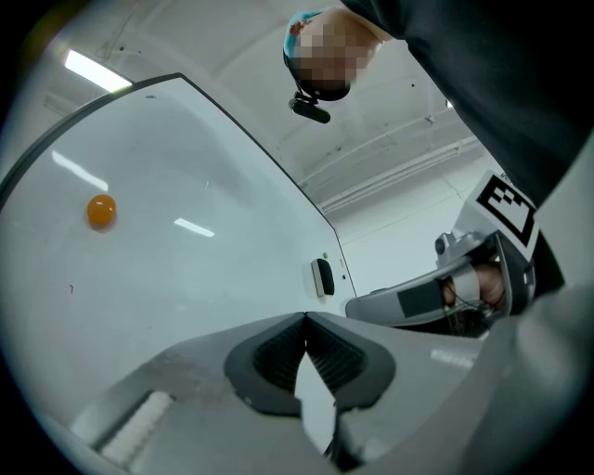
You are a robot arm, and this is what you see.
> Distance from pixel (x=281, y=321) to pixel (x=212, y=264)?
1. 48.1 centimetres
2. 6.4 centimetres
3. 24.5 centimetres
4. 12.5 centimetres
4
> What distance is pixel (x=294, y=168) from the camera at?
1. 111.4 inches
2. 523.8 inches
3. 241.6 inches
1
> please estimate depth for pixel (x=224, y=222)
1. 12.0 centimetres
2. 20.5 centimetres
2
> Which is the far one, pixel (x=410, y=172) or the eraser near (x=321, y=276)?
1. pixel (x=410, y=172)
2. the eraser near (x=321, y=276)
1
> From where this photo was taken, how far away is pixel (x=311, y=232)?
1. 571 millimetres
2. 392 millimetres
1
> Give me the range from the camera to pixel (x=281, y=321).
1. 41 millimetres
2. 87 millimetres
2
